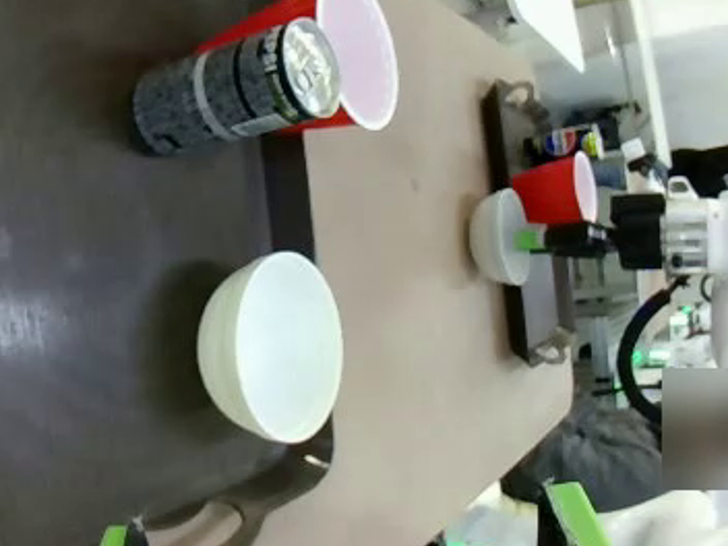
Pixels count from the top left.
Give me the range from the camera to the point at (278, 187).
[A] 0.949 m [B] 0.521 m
B
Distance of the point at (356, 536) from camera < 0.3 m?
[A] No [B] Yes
A
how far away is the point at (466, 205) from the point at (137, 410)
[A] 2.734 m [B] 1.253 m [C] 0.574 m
C
